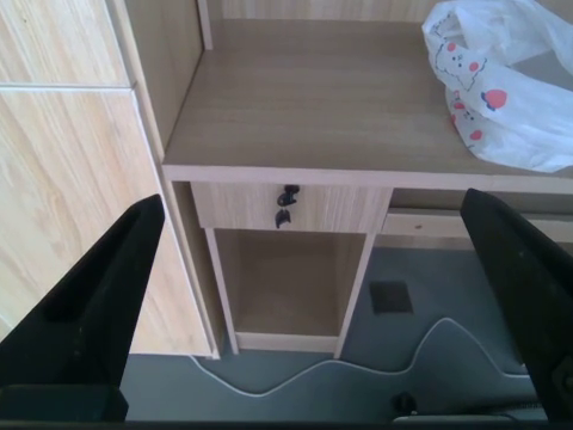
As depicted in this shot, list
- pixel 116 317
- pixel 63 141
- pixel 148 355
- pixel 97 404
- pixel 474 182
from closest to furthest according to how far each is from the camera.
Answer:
pixel 97 404, pixel 116 317, pixel 63 141, pixel 474 182, pixel 148 355

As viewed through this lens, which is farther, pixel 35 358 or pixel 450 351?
pixel 450 351

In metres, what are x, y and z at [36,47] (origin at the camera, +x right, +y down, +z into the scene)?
(-0.260, -0.174, 0.398)

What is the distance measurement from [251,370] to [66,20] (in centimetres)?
87.0

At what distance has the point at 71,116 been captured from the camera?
45.7 cm

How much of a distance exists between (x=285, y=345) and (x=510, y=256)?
949 millimetres

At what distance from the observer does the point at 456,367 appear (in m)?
1.031

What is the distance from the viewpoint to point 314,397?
0.969 metres

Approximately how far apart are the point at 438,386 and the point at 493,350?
19.7 centimetres

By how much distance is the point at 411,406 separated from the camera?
37.46 inches

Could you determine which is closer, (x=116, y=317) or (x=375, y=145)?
(x=116, y=317)

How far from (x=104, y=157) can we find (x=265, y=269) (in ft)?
2.044

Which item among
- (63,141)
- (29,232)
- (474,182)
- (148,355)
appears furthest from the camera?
(148,355)

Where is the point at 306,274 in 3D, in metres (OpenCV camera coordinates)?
(0.051, 0.161, 1.052)

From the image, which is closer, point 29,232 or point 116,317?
point 116,317

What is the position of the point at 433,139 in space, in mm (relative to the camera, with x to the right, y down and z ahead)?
(210, -108, 569)

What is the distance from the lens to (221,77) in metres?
0.658

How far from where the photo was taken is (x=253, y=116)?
58.9 centimetres

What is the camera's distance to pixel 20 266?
2.217 feet

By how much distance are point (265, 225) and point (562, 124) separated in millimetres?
413

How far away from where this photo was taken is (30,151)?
493 millimetres

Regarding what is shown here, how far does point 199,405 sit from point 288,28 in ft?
2.888

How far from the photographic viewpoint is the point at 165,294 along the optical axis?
0.741 metres
